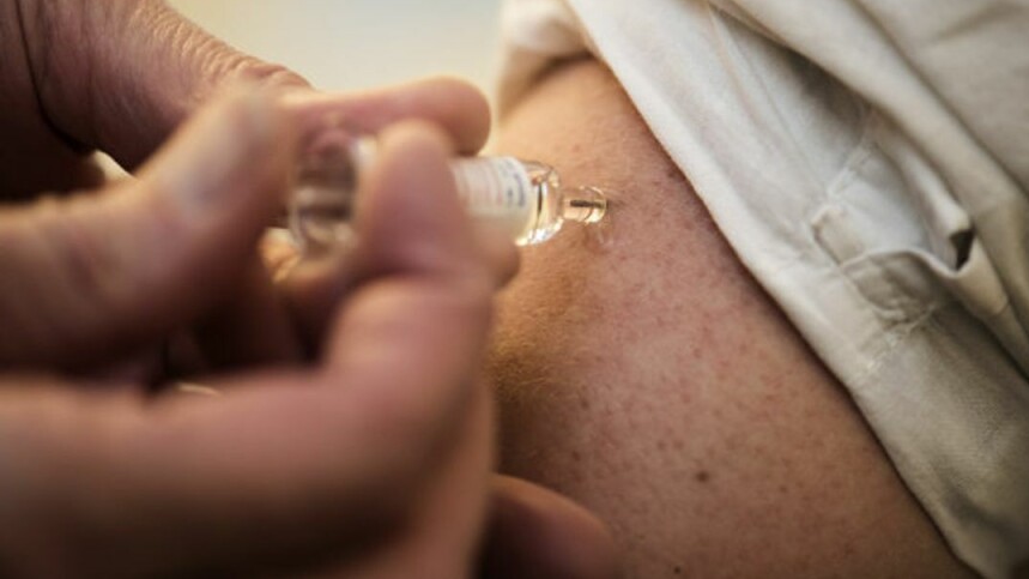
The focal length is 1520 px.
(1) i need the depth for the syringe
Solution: 265 millimeters
